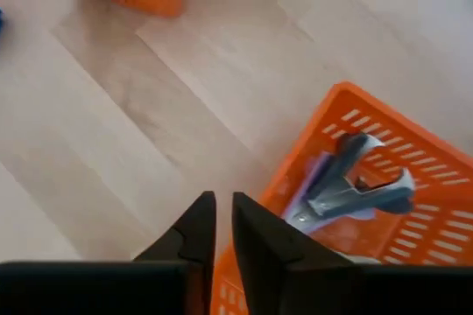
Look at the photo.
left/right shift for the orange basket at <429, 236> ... right: 0.133 m
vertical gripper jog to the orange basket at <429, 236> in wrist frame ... down: 0.053 m
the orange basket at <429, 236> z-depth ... 0.176 m
